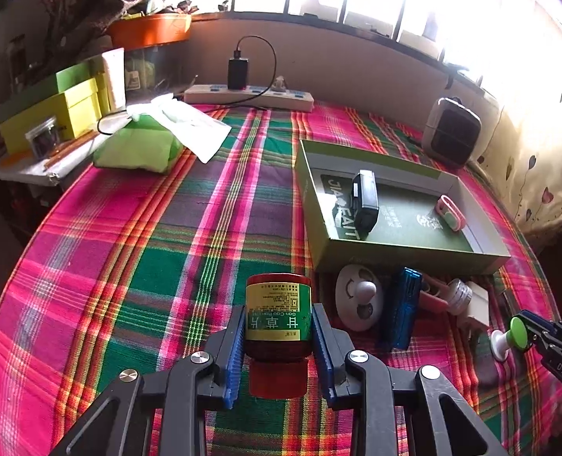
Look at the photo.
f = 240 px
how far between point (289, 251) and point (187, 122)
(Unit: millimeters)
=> 222 millimetres
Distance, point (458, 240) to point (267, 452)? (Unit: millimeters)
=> 283 millimetres
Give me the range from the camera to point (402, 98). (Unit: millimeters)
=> 515 millimetres
